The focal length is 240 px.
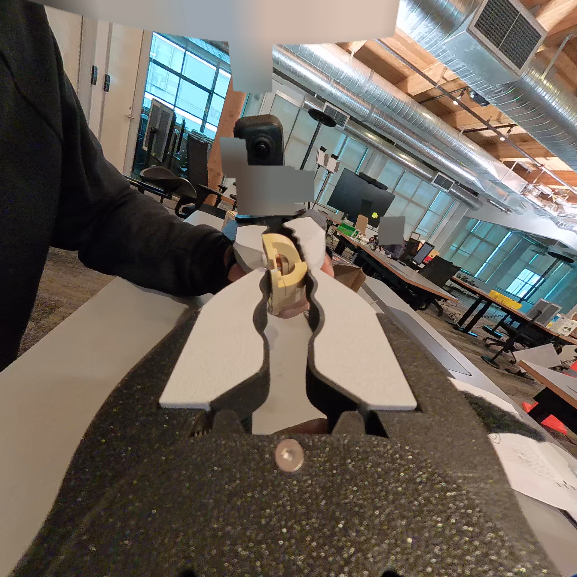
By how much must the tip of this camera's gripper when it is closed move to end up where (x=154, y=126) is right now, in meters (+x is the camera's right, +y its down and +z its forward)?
(-0.851, -1.024, 1.396)

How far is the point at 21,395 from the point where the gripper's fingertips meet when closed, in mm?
201

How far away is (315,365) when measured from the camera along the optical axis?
0.241 feet

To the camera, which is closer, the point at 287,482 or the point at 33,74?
the point at 287,482

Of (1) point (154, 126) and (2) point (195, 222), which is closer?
(2) point (195, 222)

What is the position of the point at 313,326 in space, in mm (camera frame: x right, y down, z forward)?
(11, 16, 104)

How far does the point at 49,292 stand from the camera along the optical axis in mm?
1313

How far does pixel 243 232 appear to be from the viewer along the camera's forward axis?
0.206 meters

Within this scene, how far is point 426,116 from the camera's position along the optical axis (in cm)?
409.2

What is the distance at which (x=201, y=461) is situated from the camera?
4.8cm

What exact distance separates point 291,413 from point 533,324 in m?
4.500

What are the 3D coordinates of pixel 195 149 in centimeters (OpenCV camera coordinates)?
(-79.2, -118.5, 206.9)

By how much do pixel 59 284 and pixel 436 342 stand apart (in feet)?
6.188

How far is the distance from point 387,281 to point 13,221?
10.064ft

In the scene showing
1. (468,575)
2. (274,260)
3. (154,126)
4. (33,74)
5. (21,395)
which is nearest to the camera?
(468,575)

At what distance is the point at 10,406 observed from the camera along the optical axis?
0.519 feet

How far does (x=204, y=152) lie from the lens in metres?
2.238

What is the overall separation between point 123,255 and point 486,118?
550.6 centimetres

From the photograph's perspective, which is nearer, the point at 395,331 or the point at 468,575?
the point at 468,575

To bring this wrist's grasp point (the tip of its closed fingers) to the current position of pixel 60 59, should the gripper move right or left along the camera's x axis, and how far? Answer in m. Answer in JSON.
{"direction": "left", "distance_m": 0.225}

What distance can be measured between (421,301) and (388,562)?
3022mm

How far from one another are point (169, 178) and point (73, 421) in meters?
0.509

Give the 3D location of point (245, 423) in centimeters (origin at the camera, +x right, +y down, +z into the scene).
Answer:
(-3.8, 12.0, 21.5)

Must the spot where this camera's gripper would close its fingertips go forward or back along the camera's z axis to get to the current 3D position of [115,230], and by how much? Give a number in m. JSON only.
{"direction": "forward", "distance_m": 0.165}

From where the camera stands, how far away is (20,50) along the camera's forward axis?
0.188m

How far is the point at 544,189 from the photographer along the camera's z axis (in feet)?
15.608

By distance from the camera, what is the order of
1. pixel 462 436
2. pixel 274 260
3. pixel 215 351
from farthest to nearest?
pixel 274 260 > pixel 215 351 > pixel 462 436
